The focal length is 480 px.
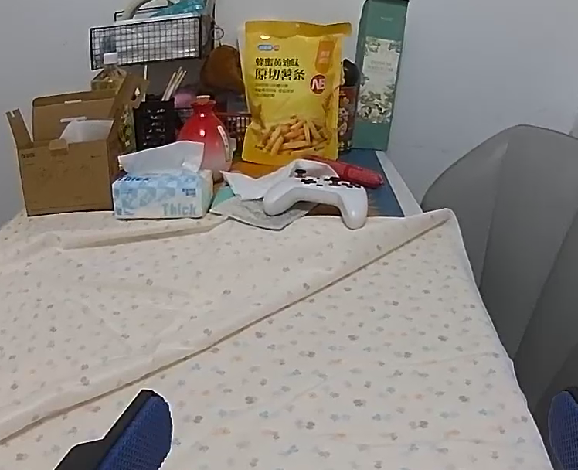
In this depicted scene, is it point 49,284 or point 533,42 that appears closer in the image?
point 49,284

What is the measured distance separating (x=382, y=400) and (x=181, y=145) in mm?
462

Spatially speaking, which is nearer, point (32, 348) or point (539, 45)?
point (32, 348)

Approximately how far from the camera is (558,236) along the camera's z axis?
2.151 ft

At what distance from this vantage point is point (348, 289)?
52.4 centimetres

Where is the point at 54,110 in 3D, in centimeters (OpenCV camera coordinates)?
(-39.5, -20.7, 70.7)

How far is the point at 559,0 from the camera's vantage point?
37.00 inches

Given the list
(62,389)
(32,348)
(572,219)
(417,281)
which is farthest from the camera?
(572,219)

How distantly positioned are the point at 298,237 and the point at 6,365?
39.9cm

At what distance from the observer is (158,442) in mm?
105

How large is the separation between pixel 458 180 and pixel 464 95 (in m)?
0.413

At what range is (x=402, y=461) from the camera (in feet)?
1.016

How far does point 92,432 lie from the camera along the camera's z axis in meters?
0.331

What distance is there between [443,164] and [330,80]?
0.418 meters

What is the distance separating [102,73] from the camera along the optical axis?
858 mm

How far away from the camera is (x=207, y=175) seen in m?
0.706

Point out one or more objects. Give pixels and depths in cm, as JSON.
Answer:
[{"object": "flowered tablecloth", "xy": [234, 383], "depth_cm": 38.8}, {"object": "tissue box", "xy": [163, 195], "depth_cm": 66.0}, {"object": "white game controller", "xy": [315, 191], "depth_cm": 68.9}, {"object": "open cardboard box", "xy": [69, 159], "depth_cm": 67.5}, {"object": "yellow snack bag", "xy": [293, 94], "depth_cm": 87.7}, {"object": "green carton", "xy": [380, 73], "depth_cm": 99.1}]

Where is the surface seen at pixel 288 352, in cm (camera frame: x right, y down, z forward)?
(-0.2, 10.7, 42.6)
